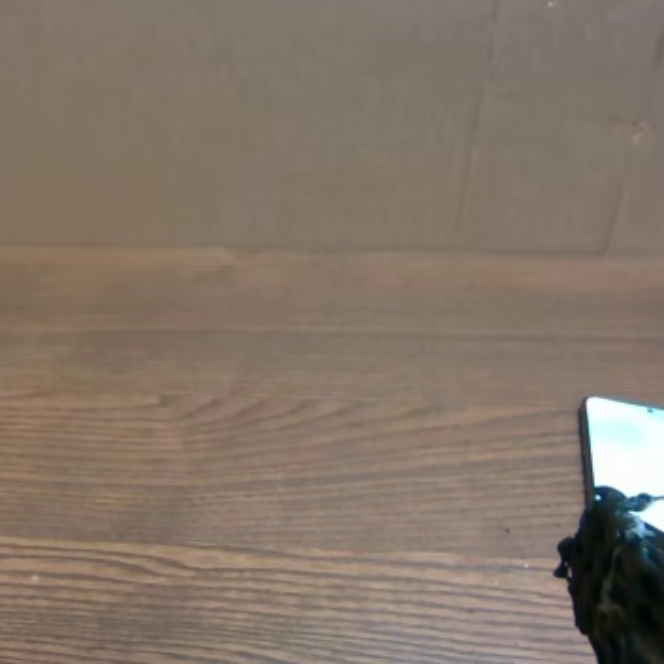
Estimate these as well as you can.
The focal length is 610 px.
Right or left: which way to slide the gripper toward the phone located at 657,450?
right
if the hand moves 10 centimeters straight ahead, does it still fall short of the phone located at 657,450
yes
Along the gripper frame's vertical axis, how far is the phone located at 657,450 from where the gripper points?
14.1 centimeters down
